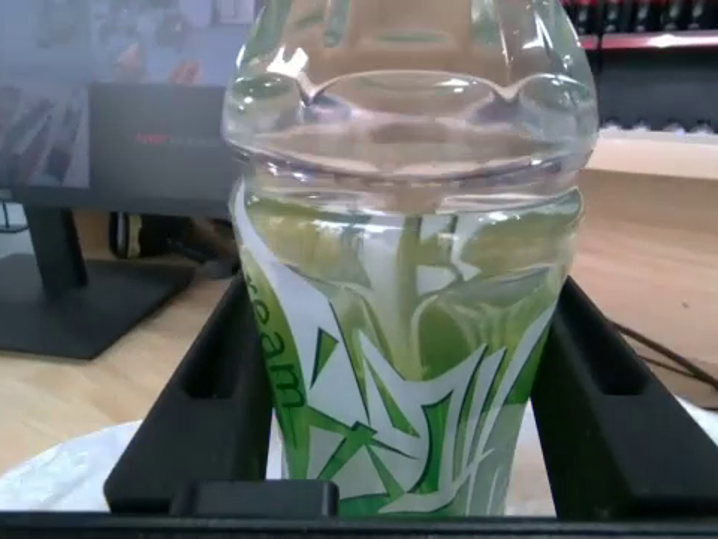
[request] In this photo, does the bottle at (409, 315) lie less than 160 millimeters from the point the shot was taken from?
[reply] Yes
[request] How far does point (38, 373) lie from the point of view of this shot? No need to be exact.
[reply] 357 millimeters
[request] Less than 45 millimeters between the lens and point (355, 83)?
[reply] No
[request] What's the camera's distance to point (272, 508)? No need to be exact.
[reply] 61 millimeters
